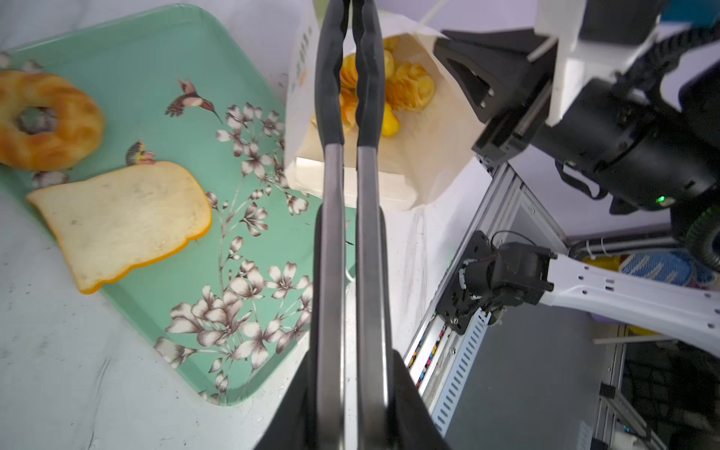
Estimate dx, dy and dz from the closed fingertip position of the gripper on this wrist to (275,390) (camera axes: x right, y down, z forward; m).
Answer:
(-0.101, 0.156, 0.238)

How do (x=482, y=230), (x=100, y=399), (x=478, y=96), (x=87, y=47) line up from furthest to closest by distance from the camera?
(x=482, y=230)
(x=87, y=47)
(x=100, y=399)
(x=478, y=96)

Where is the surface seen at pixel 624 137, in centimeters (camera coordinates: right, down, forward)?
(19.0, -5.5, 17.7)

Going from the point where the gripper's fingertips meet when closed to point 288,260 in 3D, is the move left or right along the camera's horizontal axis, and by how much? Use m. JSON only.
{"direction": "left", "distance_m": 0.093}

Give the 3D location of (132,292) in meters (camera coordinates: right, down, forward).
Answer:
(-0.253, 0.076, 0.291)

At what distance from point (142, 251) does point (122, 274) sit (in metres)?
0.027

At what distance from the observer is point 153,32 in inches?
13.87

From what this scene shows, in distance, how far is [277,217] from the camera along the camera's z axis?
37.2cm

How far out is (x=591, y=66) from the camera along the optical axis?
0.133 meters

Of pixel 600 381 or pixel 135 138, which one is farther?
pixel 600 381

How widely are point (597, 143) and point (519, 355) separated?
492mm

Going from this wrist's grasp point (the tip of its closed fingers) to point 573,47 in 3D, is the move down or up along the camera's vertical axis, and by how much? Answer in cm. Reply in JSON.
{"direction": "up", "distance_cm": 13.3}

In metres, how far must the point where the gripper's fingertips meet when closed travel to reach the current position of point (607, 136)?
0.227

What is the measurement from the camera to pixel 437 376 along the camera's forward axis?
0.438 meters

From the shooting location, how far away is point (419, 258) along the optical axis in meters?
0.469

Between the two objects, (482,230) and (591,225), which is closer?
(482,230)

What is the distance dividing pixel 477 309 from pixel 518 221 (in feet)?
0.853

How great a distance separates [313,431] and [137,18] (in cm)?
49.4

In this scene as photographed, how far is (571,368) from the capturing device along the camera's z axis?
58.3 centimetres

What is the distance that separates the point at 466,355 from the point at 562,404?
292 millimetres

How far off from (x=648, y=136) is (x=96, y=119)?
20.25 inches

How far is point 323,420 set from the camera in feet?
0.203

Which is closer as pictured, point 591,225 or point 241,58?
point 241,58

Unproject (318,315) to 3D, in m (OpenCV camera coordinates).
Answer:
(-0.009, 0.024, 0.069)

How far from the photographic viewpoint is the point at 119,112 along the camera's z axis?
318mm

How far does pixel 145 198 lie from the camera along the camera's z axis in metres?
0.298

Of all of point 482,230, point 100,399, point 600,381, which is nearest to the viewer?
point 100,399
